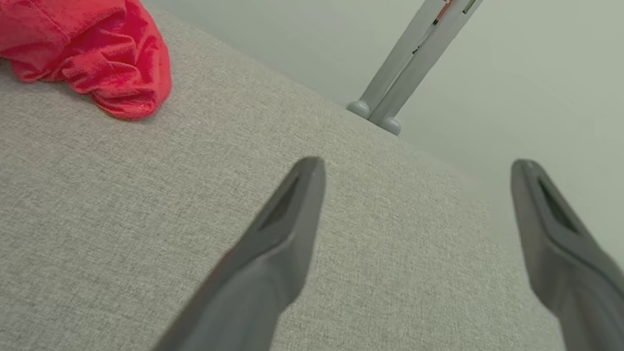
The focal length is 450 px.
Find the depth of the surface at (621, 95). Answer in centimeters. ~72.2 centimeters
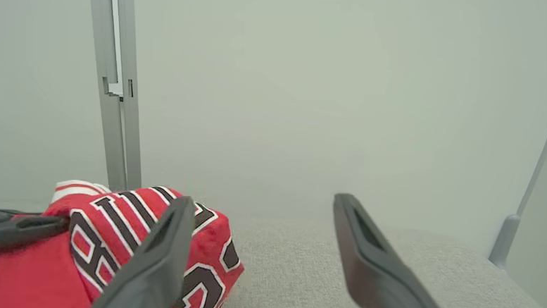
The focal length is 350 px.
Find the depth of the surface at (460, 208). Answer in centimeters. ~89.6 centimeters
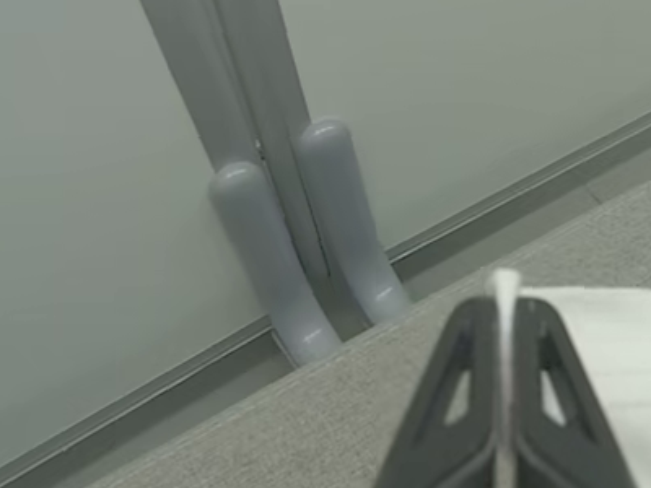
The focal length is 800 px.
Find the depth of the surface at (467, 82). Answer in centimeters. ~61.0 centimeters
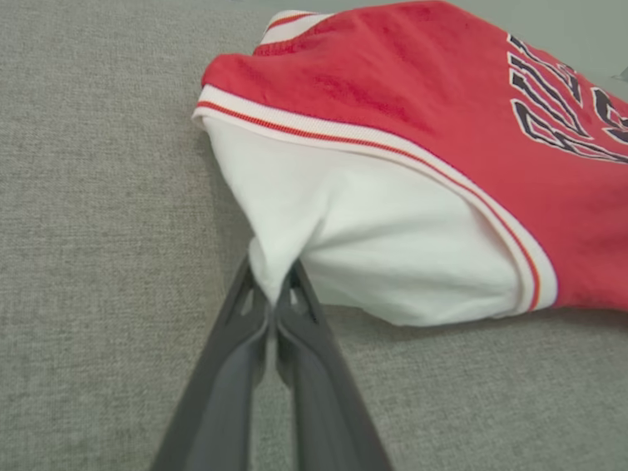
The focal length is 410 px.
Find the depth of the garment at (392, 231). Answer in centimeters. ~13.0 centimeters
